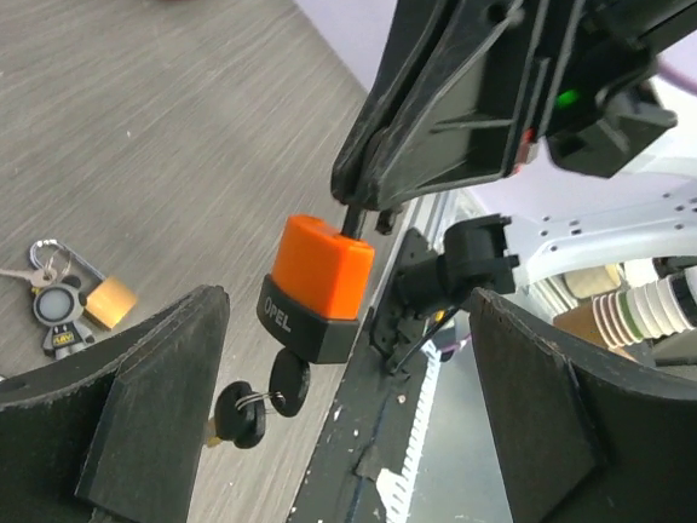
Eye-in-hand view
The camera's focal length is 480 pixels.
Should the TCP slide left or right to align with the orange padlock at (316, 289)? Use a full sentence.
Compared with the jaws, the orange padlock at (316, 289) is off to the left.
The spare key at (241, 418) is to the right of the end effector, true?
no
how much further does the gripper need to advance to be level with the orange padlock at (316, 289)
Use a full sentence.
Projected onto the approach axis, the distance from the fingertips to the orange padlock at (316, 289) comes to 0.006 m.
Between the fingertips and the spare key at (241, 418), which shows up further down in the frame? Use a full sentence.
In the frame, the spare key at (241, 418) appears further down.
